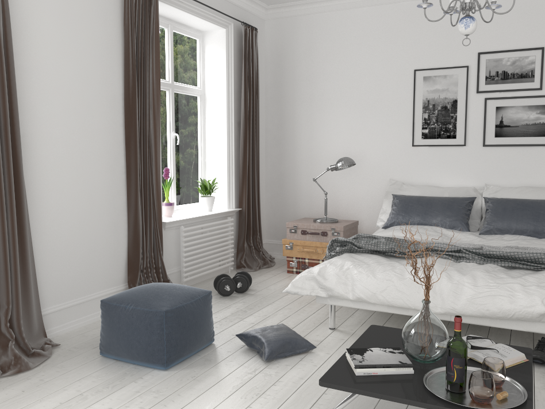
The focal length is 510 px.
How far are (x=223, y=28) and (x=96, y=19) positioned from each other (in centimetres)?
186

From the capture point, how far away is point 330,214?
5.98 meters

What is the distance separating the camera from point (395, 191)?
5347mm

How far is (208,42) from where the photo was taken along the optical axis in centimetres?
557

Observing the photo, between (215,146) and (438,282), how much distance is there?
3.15 meters

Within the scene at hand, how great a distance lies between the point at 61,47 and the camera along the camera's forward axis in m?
3.55

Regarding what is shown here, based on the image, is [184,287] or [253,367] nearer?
[253,367]

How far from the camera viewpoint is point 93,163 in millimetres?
3854

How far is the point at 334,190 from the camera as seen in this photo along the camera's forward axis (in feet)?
19.5

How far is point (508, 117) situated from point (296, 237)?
2.44 metres

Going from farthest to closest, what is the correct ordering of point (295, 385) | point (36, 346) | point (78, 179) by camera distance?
point (78, 179) → point (36, 346) → point (295, 385)

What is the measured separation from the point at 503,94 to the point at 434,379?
3.80m

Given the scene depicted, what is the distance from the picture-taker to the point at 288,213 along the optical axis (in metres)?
6.23

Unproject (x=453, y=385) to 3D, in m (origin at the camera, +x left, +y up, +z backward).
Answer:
(-0.72, -0.72, -2.02)

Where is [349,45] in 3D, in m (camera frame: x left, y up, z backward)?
(-0.86, 1.78, -5.71)

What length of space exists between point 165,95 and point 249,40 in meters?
1.20

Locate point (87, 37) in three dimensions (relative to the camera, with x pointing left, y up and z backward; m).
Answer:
(1.35, 1.22, -3.75)

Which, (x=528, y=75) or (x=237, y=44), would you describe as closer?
(x=528, y=75)

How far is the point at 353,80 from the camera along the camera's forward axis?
225 inches

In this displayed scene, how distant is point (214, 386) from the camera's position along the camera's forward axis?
2790mm

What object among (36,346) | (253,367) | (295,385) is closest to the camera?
(295,385)

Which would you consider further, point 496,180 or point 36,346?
point 496,180

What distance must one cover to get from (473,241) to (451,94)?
1696mm
